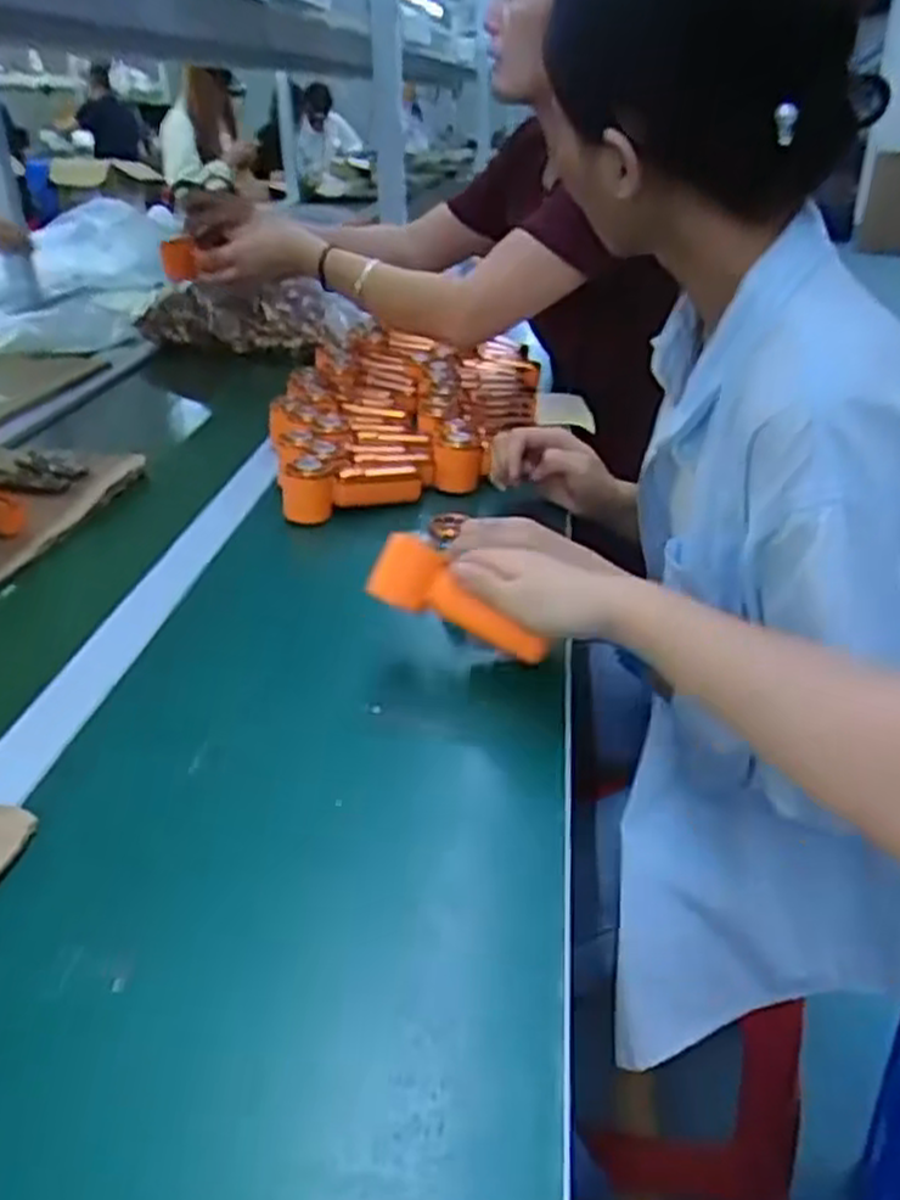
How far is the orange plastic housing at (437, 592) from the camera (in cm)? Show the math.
Edges: (373, 567), (548, 643)
Actual size ≈ 12.6 cm
Size in the image = √((548 - 373)² + (643 - 567)²) = 191 px
Focal length ≈ 910 px
Depth = focal length · actual size / size in the image = 910 · 12.6 / 191 = 60.0 cm
